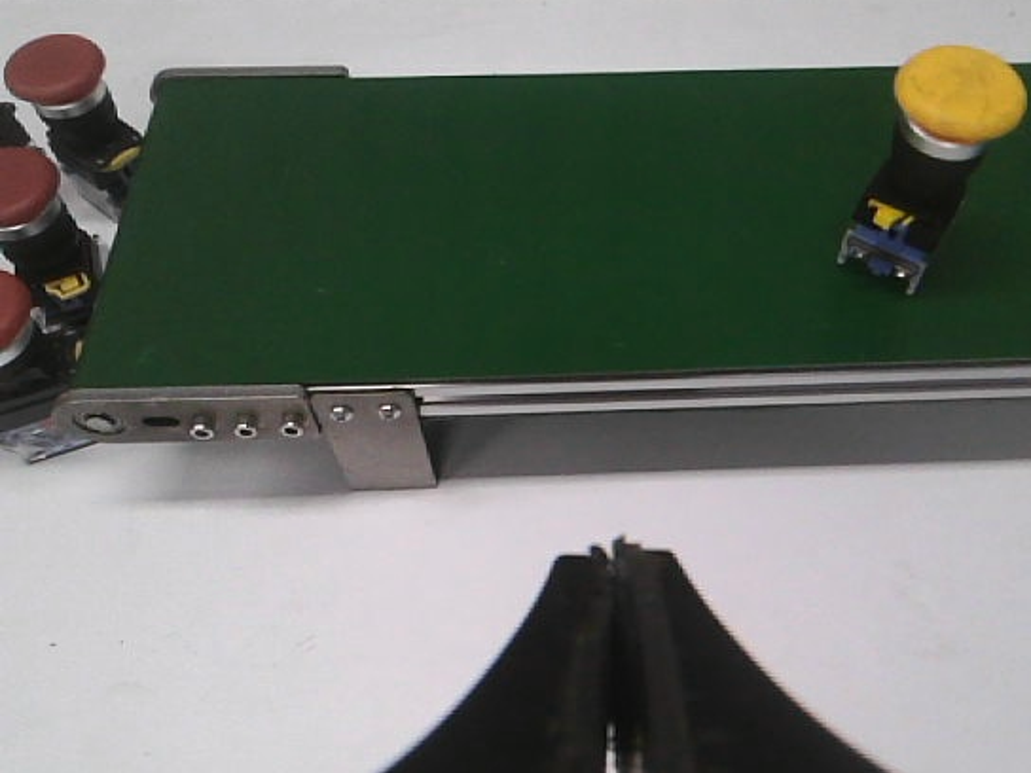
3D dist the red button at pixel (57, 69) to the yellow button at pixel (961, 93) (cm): 34
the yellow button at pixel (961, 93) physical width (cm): 4
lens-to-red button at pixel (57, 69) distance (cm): 37
